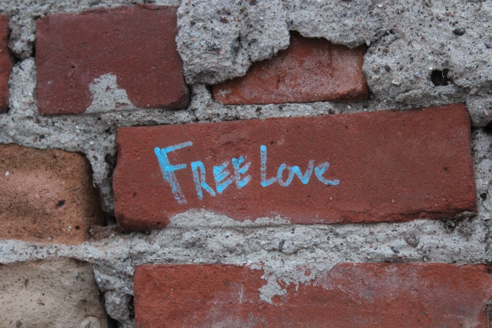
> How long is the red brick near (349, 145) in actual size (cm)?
22.5 centimeters.
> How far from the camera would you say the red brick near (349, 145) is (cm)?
40.7 centimeters.
